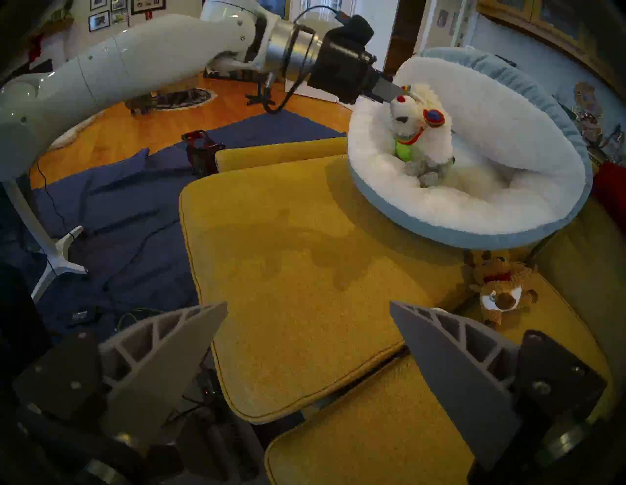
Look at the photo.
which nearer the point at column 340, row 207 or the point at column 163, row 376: point at column 163, row 376
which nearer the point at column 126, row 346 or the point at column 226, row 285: point at column 126, row 346
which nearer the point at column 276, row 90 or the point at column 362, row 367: point at column 362, row 367
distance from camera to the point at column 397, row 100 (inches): 12.0
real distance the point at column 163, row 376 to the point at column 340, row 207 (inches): 20.0
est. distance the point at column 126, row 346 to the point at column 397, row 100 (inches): 14.7
